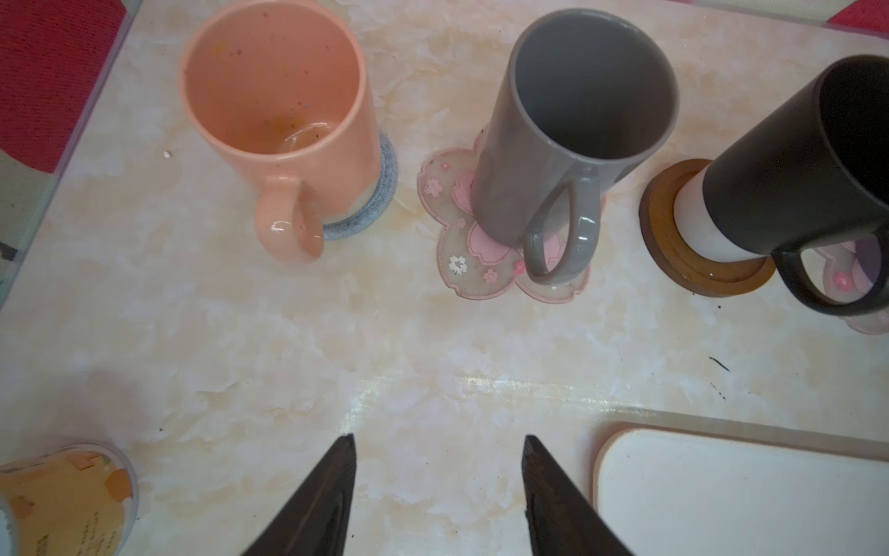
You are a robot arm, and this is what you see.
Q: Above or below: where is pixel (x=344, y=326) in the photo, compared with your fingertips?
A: above
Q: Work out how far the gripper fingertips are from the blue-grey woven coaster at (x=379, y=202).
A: 18 cm
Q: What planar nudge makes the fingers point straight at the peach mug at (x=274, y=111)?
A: 11 cm to the left / 8 cm up
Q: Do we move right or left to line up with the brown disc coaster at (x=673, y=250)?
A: right
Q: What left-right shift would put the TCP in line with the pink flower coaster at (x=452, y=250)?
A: 1 cm to the right
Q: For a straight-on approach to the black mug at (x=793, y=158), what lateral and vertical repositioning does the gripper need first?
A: 19 cm to the right / 6 cm up
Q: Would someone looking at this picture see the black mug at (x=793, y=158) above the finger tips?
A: yes
